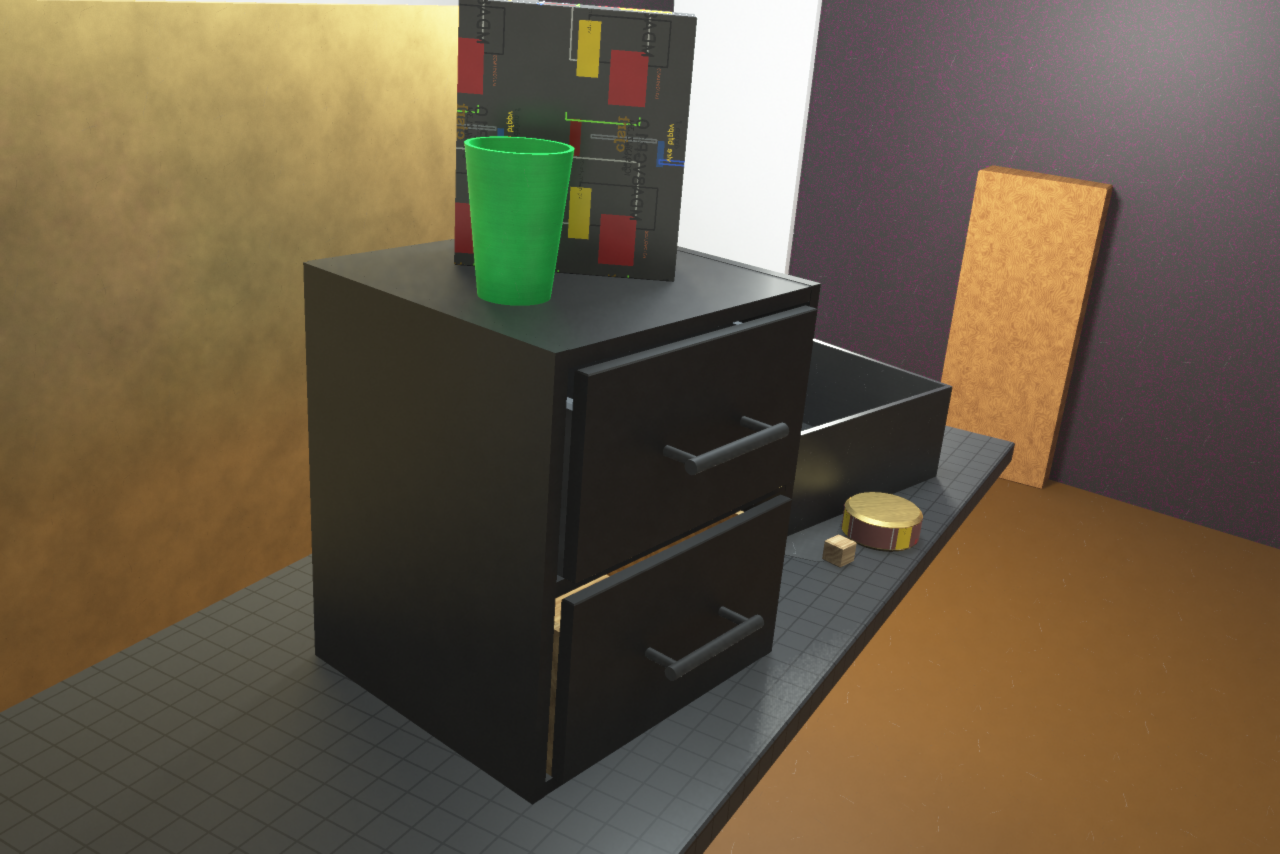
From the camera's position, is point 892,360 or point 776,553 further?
point 892,360

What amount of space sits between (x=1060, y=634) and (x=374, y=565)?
2.182 meters

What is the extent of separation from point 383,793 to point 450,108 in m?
1.004

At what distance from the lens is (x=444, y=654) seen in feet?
2.887

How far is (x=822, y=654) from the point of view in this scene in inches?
42.10

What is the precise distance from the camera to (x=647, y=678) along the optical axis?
2.944 feet

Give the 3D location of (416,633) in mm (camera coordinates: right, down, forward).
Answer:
(-170, 157, 898)

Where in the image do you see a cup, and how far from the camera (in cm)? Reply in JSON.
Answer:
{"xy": [516, 215], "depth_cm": 78.9}

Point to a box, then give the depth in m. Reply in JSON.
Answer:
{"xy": [592, 107], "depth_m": 0.866}

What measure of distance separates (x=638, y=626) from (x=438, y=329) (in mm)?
261

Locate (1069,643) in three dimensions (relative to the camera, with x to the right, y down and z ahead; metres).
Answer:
(0.975, 0.492, 2.682)

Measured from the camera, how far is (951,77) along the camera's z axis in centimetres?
345.1

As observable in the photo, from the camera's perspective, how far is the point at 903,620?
8.931ft

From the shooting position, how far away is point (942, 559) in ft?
9.932

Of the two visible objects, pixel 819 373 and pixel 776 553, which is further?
pixel 819 373

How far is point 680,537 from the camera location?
0.897 metres

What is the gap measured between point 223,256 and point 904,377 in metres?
0.819

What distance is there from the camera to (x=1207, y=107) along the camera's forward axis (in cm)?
307.1
